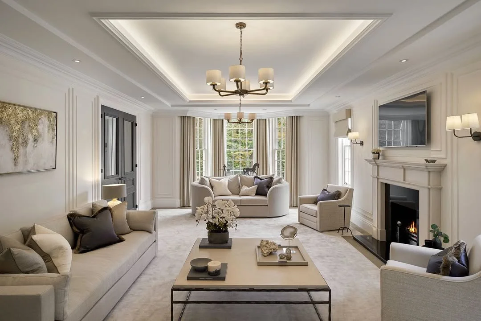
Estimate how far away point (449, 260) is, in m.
2.125
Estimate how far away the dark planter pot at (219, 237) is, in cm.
330.5
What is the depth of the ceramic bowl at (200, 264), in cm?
259.3
